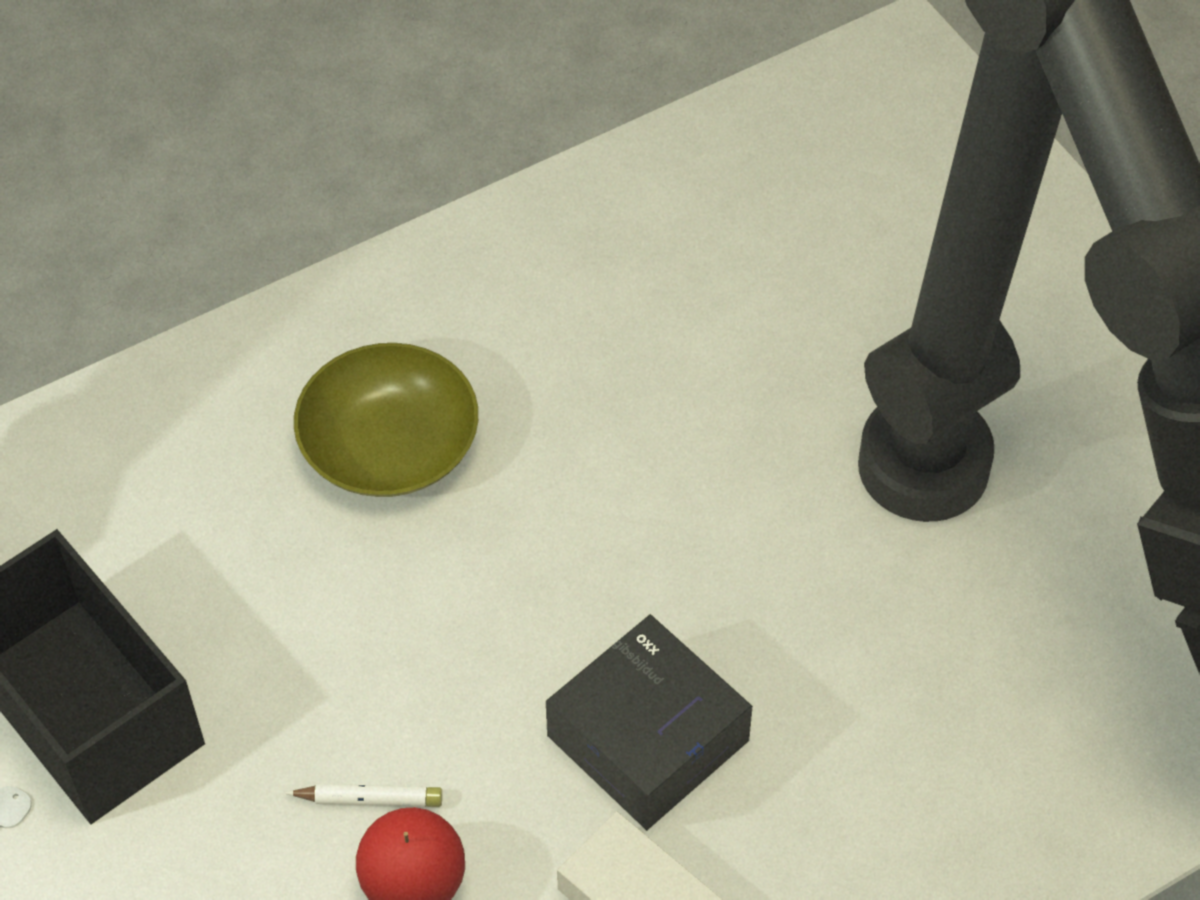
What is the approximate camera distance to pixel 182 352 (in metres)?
1.706

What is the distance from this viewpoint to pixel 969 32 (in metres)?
3.009

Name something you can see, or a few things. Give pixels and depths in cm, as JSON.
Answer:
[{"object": "box", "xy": [648, 721], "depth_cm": 148.7}, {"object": "bowl", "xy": [386, 419], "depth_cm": 166.8}]

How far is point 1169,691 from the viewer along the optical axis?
1.552 meters

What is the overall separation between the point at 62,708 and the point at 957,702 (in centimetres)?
57.1

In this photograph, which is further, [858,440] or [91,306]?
[91,306]

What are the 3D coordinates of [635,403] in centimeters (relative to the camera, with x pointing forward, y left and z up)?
(168.0, -2.5, 3.2)

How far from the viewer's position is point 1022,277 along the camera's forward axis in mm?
1741

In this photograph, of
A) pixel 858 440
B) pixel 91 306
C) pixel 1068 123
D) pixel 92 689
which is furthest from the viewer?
pixel 91 306

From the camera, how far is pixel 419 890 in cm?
142.5

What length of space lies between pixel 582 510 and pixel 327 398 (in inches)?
7.64

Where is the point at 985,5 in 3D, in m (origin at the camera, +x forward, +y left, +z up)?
(1.235, -0.196, 0.226)

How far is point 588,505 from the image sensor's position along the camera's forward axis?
5.358ft

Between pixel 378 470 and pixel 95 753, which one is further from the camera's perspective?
pixel 378 470

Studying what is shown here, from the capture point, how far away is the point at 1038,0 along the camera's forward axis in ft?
3.916

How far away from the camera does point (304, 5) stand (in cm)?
304.0

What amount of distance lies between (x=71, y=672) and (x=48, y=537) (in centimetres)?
9.6

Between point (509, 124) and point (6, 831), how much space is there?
158.1 cm
